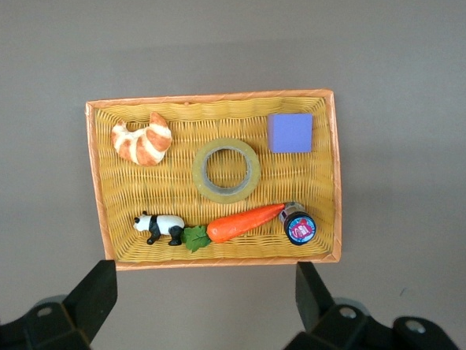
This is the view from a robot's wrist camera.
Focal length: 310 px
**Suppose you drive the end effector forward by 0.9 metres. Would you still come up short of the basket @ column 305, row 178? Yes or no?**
No

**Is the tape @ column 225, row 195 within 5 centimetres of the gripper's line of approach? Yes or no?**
Yes

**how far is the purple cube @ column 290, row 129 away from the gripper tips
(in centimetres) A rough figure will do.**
35

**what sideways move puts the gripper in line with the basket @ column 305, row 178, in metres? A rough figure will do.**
0.15 to the right

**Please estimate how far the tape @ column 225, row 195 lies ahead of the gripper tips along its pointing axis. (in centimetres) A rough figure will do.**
34

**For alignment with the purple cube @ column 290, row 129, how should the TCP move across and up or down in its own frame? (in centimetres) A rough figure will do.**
11 to the right, 9 up

